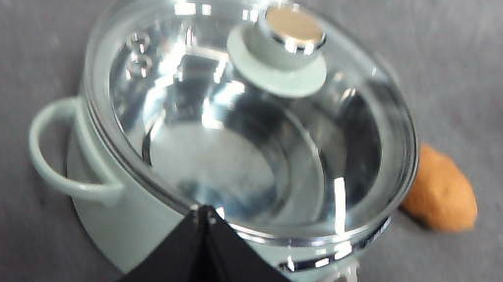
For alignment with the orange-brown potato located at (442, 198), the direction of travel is right.
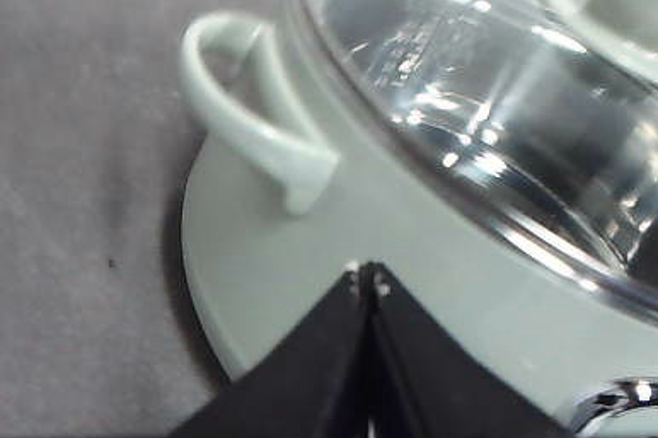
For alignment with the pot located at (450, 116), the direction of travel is right.
